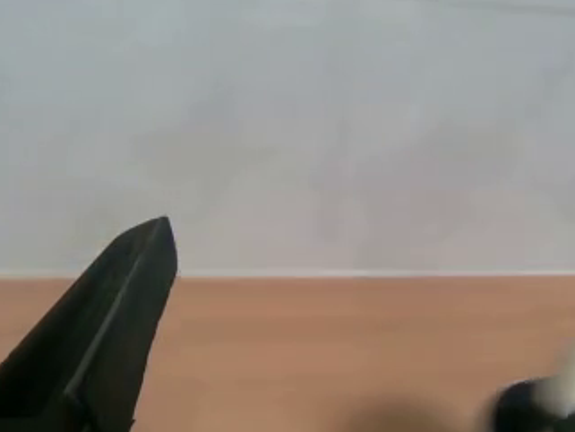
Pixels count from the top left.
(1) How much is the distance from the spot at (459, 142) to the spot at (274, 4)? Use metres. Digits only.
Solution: 0.304
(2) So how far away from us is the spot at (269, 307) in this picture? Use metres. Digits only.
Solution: 0.788
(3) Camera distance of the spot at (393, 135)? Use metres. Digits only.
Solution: 0.783
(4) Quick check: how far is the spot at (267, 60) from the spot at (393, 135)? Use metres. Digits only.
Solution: 0.192
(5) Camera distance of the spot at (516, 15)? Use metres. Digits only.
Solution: 0.709
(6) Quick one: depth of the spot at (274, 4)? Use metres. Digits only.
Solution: 0.695
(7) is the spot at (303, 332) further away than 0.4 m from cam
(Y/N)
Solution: Y
